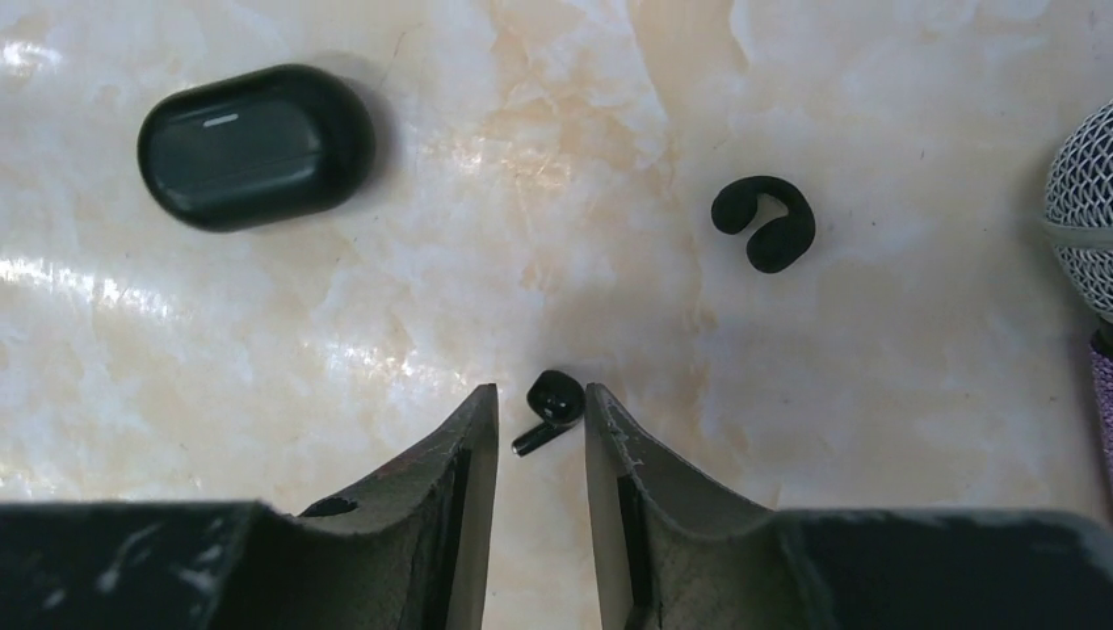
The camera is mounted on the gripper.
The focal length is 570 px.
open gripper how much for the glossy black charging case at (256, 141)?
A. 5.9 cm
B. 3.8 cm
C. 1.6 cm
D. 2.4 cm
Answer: B
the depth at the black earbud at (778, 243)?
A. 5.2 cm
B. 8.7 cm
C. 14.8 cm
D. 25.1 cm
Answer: C
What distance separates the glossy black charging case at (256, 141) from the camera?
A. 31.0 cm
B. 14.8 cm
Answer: B
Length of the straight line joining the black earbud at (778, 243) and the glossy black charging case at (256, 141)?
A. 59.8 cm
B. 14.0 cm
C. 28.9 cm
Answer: B
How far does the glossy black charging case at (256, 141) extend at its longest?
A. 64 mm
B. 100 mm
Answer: A
